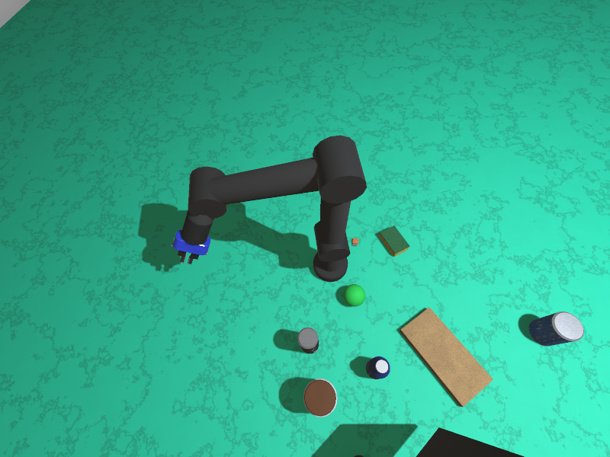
the sponge at (x=393, y=241) depth value (metres): 1.003
the jar at (x=320, y=397) distance from viewpoint (metres): 0.721
sensor-to-can at (x=308, y=340) distance (metres): 0.776
